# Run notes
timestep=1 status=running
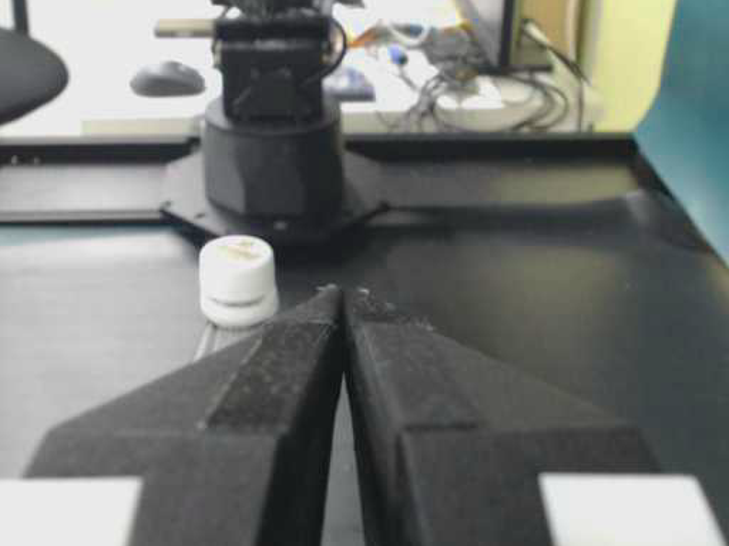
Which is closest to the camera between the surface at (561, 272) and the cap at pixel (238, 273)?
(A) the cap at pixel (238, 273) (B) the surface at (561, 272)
(A) the cap at pixel (238, 273)
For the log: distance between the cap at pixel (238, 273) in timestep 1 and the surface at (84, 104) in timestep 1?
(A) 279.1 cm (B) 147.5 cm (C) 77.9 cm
(C) 77.9 cm
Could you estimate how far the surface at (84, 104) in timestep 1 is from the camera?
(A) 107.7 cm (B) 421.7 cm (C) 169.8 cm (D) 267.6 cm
(A) 107.7 cm
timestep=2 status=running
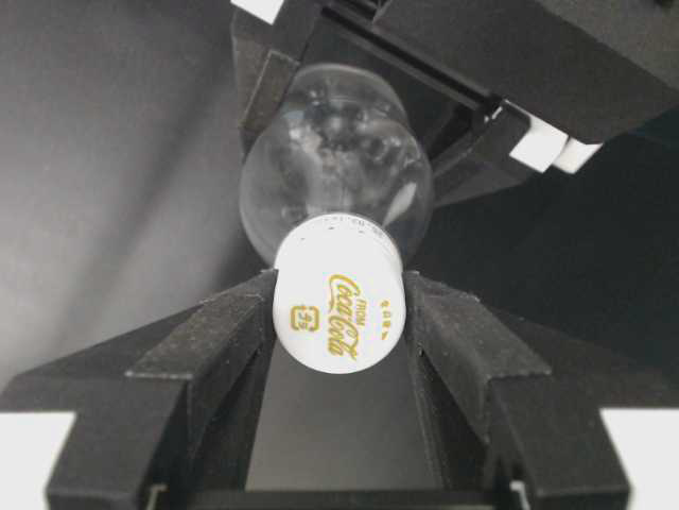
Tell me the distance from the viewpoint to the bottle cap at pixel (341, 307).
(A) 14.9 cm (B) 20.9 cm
(A) 14.9 cm
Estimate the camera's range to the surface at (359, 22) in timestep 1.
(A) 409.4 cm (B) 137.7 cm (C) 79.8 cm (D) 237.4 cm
(B) 137.7 cm
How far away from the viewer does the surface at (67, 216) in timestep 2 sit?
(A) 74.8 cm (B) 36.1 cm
(B) 36.1 cm
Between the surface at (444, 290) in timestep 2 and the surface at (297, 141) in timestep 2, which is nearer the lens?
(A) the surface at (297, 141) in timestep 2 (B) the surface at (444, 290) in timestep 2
(B) the surface at (444, 290) in timestep 2
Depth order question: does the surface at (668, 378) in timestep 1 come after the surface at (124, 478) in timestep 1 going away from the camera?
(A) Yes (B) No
(A) Yes
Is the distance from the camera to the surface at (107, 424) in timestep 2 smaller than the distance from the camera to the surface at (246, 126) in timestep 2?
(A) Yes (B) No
(A) Yes
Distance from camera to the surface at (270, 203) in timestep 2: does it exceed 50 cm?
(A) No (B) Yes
(A) No
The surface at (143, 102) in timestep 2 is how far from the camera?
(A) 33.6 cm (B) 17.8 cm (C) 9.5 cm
(A) 33.6 cm
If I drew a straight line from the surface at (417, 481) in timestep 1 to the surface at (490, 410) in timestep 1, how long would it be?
1.5 cm
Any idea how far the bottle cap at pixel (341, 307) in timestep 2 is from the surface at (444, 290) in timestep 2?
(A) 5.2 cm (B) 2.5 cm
(B) 2.5 cm
